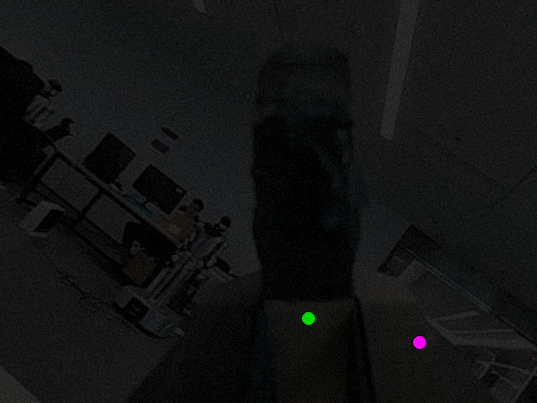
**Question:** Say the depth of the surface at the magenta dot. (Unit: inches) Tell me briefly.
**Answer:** 2.7 in or so.

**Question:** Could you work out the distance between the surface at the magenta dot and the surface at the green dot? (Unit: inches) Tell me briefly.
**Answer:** I'd say 0.7 in.

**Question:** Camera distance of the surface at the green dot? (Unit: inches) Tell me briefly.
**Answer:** The depth is 3.0 in.

